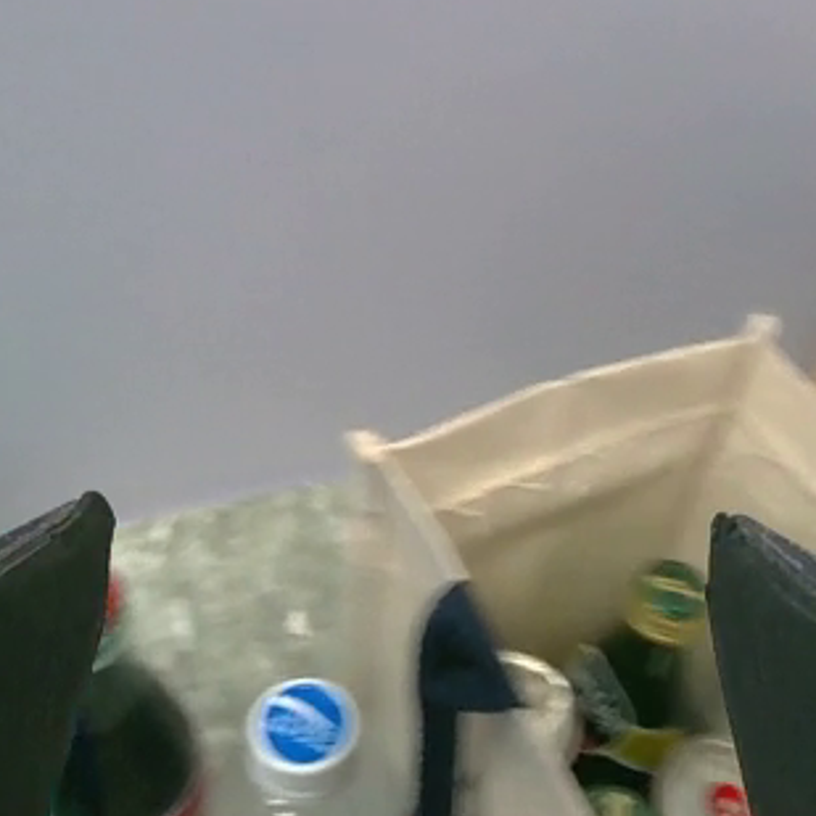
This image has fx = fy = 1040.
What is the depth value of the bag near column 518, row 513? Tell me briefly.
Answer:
The bag near column 518, row 513 sits about 0.334 m away.
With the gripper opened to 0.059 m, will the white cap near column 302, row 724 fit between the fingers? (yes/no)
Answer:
yes
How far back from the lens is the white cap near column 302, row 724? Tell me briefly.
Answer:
Approximately 0.289 m.
